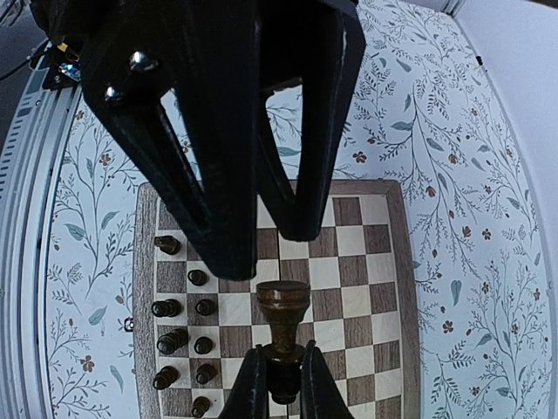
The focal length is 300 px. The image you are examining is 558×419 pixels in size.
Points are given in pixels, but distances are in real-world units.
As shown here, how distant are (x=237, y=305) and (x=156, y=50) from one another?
242 millimetres

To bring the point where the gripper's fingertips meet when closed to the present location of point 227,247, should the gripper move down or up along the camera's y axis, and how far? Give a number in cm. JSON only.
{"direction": "up", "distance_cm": 4.2}

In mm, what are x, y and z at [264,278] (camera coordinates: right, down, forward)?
(-15, 66, 271)

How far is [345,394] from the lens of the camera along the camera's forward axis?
9.59 inches

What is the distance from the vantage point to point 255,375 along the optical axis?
0.240ft

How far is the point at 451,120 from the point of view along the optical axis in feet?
1.299

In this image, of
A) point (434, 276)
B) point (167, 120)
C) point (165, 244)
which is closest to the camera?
point (167, 120)

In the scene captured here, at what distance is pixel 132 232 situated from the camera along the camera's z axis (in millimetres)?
294

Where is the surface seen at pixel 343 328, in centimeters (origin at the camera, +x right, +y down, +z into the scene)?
(6.1, 11.6, 26.4)

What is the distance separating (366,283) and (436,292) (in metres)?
0.107

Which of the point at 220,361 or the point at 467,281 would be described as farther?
the point at 467,281

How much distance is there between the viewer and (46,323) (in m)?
0.248

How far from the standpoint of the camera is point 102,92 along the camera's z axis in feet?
0.238

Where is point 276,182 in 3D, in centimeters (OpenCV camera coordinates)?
(-0.1, -1.0, 11.3)

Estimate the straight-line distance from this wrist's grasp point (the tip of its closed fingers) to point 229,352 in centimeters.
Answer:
17.9

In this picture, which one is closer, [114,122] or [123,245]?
[114,122]

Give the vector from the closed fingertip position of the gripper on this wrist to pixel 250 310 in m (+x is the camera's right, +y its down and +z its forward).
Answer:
(-0.029, 0.042, 0.168)

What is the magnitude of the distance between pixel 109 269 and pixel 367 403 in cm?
30.1

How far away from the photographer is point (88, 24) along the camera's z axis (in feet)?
0.203

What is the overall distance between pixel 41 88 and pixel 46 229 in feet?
0.784

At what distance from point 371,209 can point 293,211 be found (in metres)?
0.215

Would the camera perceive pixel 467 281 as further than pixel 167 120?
Yes

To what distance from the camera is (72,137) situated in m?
0.319

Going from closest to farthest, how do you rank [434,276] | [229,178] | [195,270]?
[229,178]
[195,270]
[434,276]

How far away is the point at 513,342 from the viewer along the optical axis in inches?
11.73

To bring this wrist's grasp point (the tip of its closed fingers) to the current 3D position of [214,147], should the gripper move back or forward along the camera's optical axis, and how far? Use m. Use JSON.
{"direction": "back", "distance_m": 0.032}

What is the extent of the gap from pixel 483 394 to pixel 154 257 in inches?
17.11
